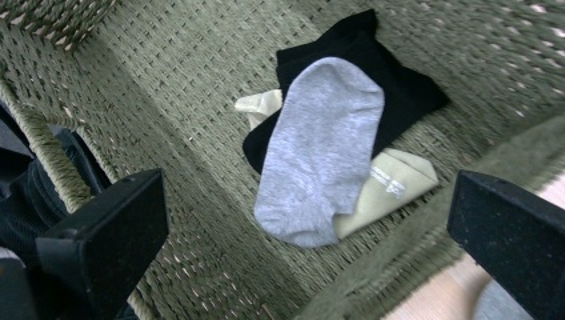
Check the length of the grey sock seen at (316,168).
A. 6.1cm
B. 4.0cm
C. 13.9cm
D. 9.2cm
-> C. 13.9cm
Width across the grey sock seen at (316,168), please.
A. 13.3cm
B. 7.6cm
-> B. 7.6cm
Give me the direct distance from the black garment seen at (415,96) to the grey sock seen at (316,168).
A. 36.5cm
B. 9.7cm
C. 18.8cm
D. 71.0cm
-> B. 9.7cm
